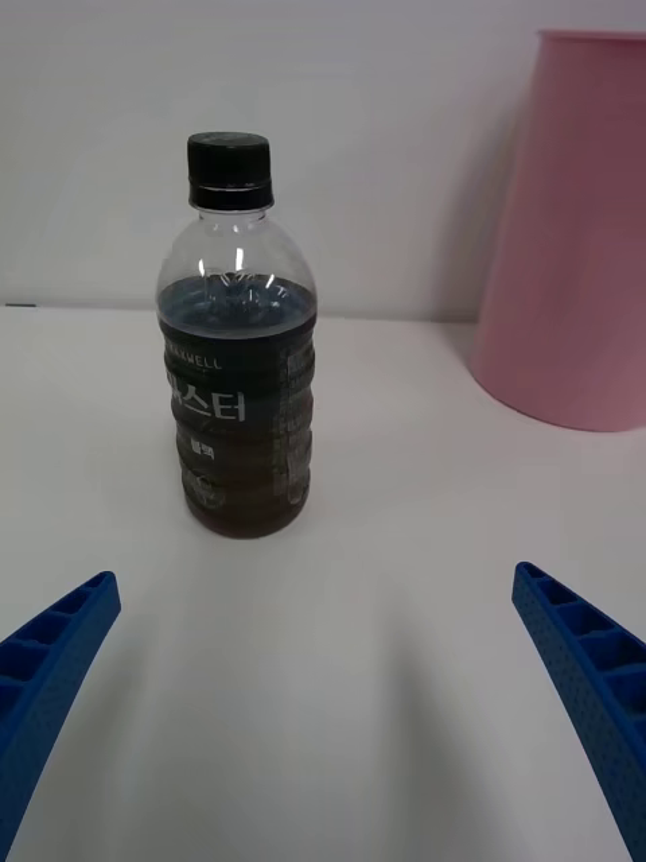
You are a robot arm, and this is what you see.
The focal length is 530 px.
Input: 0.03 m: is the bottle wider than that?
[a] Yes [b] No
Output: [a]
Input: What is the real-world size of the bottle at its longest?
[a] 0.327 m [b] 0.184 m [c] 0.103 m [d] 0.058 m
Output: [b]
